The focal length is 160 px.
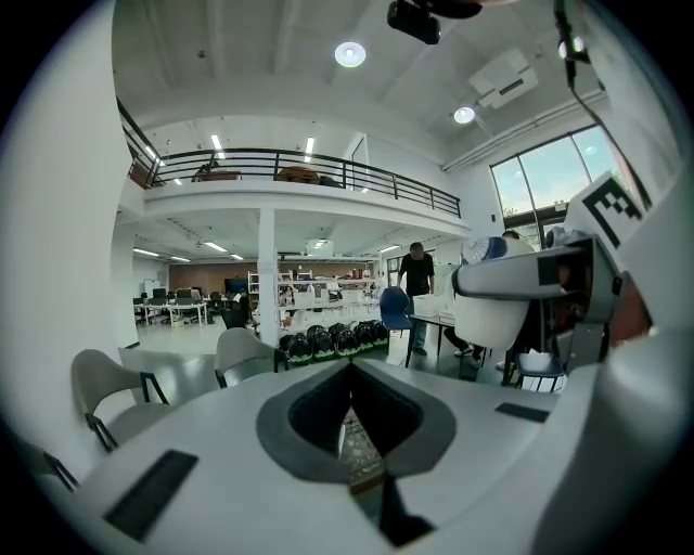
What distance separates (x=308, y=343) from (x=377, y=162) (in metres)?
4.408

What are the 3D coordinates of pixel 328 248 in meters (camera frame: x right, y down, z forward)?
(-0.334, -0.511, 2.933)

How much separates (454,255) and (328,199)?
169.57 inches

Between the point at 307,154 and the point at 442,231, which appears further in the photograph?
the point at 442,231

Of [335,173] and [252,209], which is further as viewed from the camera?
[335,173]

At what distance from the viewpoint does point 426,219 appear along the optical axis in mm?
3535

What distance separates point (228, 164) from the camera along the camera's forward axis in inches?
98.48

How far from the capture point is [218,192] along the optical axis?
210.3 cm

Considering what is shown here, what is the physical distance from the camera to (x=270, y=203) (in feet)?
7.997

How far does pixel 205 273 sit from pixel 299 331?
6.612 metres

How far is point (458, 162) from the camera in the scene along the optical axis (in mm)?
3810

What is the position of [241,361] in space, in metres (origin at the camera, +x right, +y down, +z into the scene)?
(-0.797, 0.645, 1.033)

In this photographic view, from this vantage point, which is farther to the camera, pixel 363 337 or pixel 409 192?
pixel 409 192

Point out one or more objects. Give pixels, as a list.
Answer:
- cup (499, 308)

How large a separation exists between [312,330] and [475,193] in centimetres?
567.3

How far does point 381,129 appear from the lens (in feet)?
11.488

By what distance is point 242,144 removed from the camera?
3.946m

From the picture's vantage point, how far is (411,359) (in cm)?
211.2
